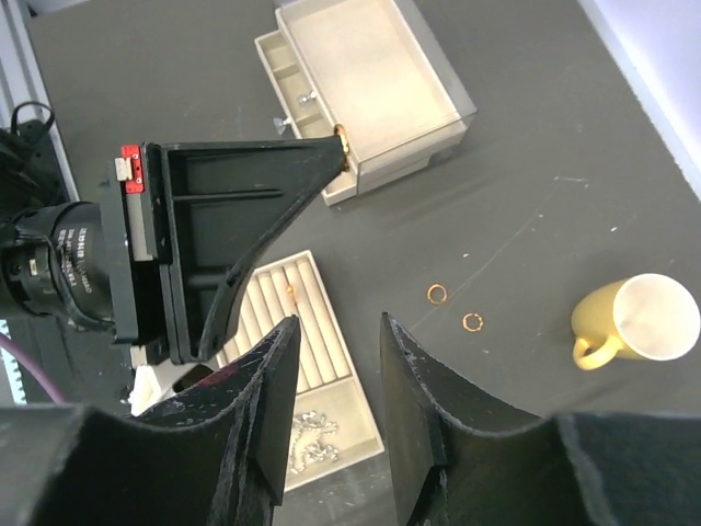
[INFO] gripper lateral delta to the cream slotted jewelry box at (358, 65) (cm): right: 1.5
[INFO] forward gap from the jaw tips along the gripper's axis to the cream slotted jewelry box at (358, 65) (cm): 42.9
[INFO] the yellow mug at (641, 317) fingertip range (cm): 44.7
